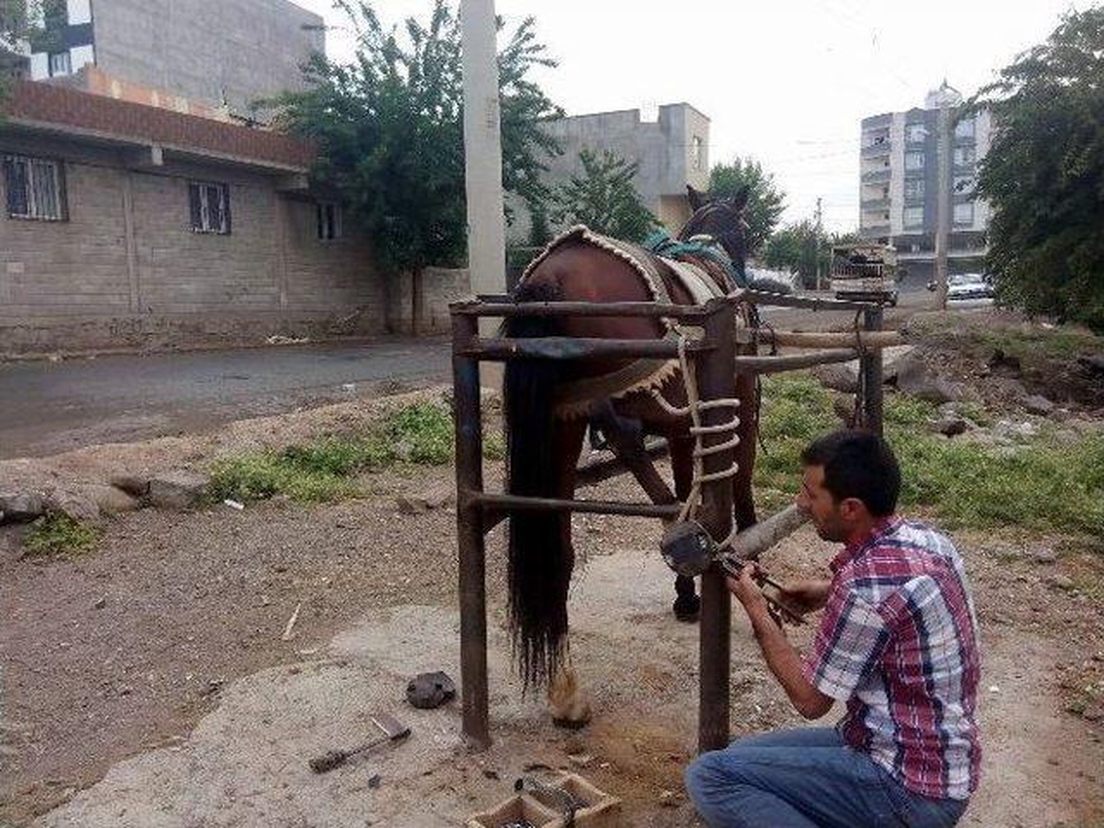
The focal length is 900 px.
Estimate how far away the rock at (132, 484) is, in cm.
565.2
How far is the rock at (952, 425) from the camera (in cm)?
900.0
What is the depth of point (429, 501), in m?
5.734
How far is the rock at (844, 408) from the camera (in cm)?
930.5
